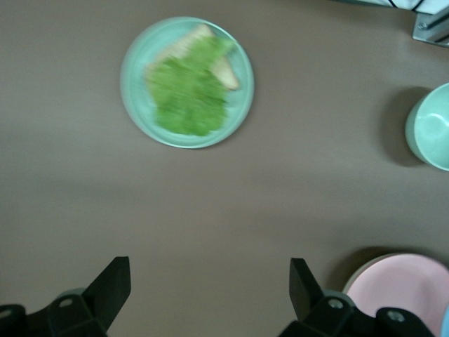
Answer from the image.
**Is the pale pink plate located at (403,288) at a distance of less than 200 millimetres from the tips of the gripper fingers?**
No.

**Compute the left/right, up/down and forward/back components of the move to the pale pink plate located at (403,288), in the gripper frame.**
307 millimetres right, 158 millimetres down, 275 millimetres forward.

